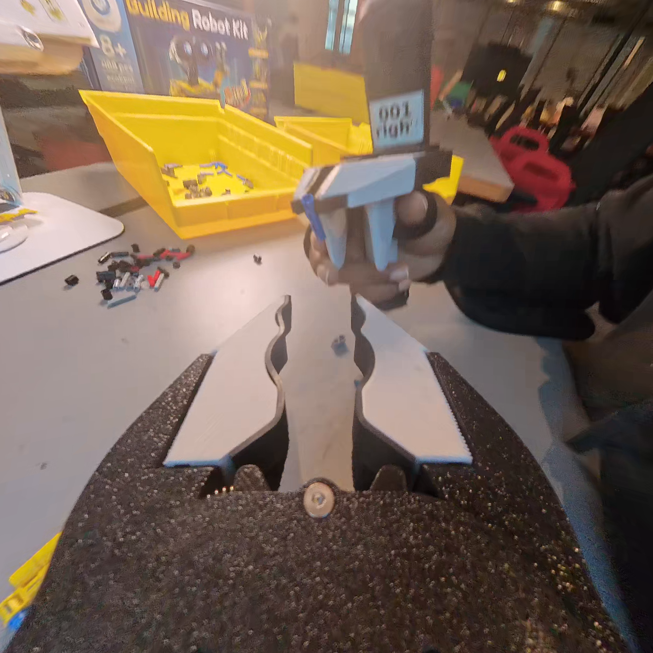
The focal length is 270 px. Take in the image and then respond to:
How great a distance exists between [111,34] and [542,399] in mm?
726

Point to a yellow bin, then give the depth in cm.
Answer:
(197,155), 53.5 cm

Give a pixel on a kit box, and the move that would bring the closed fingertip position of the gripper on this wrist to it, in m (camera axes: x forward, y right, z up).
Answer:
(190, 53), offset (0.314, -0.231, 0.451)

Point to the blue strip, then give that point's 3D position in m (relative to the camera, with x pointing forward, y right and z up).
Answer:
[314, 221], at (0.115, -0.005, 0.044)

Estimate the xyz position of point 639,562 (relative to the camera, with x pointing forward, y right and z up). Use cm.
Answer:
(16.0, 18.3, -13.8)

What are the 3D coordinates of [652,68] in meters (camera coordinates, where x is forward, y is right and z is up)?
(3.530, 4.201, 3.329)

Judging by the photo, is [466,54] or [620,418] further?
[466,54]

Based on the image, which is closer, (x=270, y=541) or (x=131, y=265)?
(x=270, y=541)

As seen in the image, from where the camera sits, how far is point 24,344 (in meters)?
0.213

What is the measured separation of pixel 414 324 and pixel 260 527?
28.6 cm

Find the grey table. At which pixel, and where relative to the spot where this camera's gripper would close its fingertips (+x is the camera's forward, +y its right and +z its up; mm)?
(70, 388), offset (43, -182, -59)

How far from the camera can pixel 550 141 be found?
3.694m

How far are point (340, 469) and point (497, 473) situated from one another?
145 millimetres

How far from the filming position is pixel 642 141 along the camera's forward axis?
733mm

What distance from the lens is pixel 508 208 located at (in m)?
0.865

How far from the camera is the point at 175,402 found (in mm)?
76

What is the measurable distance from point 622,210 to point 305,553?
1.374 feet

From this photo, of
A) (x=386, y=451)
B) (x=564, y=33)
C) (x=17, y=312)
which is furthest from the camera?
(x=564, y=33)

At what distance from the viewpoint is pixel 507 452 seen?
0.065m

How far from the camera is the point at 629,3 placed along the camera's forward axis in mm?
3364

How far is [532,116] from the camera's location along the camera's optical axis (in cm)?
413.1
